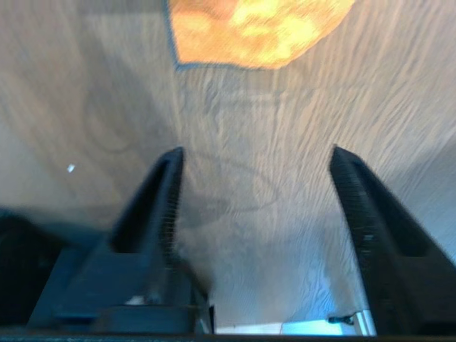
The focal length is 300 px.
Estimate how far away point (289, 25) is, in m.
0.241
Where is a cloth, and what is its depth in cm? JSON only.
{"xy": [258, 33], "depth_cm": 24.7}
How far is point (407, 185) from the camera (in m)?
0.460
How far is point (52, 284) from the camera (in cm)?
40.5
